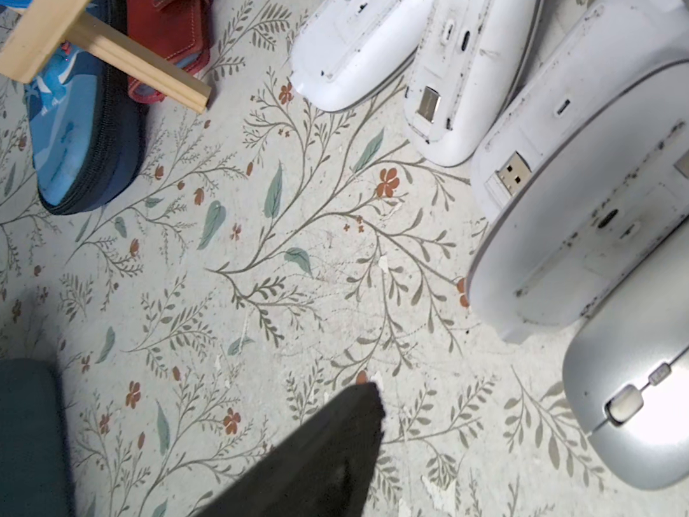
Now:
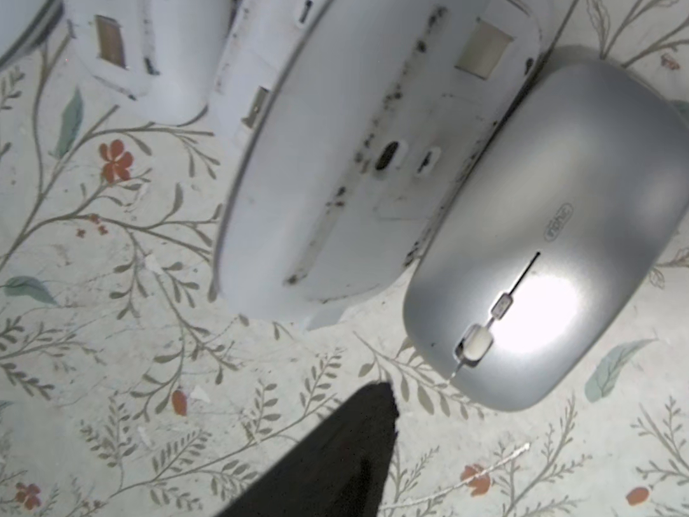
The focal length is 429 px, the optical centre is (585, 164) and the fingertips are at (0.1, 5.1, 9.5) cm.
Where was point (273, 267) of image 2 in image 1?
[511, 278]
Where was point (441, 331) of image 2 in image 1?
[596, 382]
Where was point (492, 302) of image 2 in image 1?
[651, 368]
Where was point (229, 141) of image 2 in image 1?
[481, 184]
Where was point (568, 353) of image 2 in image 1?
out of view
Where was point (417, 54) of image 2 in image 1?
[656, 150]
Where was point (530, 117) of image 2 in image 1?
out of view
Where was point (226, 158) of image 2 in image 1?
[463, 197]
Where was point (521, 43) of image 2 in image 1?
out of view
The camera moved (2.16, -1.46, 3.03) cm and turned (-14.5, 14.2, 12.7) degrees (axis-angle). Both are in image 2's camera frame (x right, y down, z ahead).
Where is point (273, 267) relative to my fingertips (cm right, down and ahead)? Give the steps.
In image 1: (511, 278)
Lens distortion: small
Corrected for the turn = (511, 278) rotated by (14.5, -14.2, -12.7) degrees = (417, 197)
Shift in x = 417 - 273 = 144 px
Pixels from centre = 417 - 585 = -168 px
Depth = (focal length · move right - pixels from centre · move ahead) / shift = (429 · 2.16 - (-168) · 3.03) / 144 = (926.64 - (-509.04)) / 144 = 1435.68 / 144 = 10.0 cm
Right of the camera = (x - centre x) · depth / focal length = (273 - 585) · 10.0 / 429 = -7.3 cm
Down from the camera = (y - centre y) · depth / focal length = (267 - 164) · 10.0 / 429 = 2.4 cm
Offset = (right, down, depth) - fingertips = (-7.3, 2.4, 10.0) - (0.1, 5.1, 9.5) = (-7.4, -2.7, 0.5) cm
Between the fingers? no
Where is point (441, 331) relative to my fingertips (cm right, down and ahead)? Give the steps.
In image 1: (596, 382)
Lens distortion: small
Corrected for the turn = (596, 382) rotated by (14.5, -14.2, -12.7) degrees = (525, 265)
Shift in x = 525 - 441 = 84 px
Pixels from centre = 525 - 585 = -60 px
Depth = (focal length · move right - pixels from centre · move ahead) / shift = (429 · 2.16 - (-60) · 3.03) / 84 = (926.64 - (-181.8)) / 84 = 1108.44 / 84 = 13.2 cm
Right of the camera ≈ -4.4 cm
Down from the camera ≈ 4.8 cm
Offset = (right, down, depth) - fingertips = (-4.4, 4.8, 13.2) - (0.1, 5.1, 9.5) = (-4.5, -0.3, 3.7) cm
Between the fingers? no
